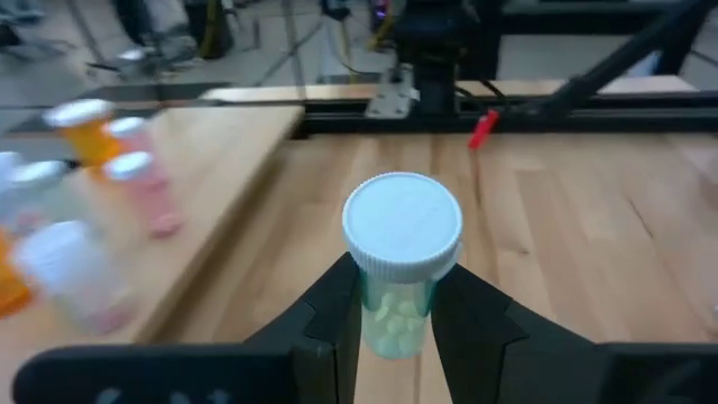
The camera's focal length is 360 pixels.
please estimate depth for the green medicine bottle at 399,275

7.9 centimeters

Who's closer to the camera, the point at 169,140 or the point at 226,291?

the point at 226,291

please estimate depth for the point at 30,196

25.4 centimeters

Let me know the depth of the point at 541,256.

28.8 centimeters

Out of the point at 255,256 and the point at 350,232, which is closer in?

the point at 350,232

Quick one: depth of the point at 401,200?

8.6 centimeters

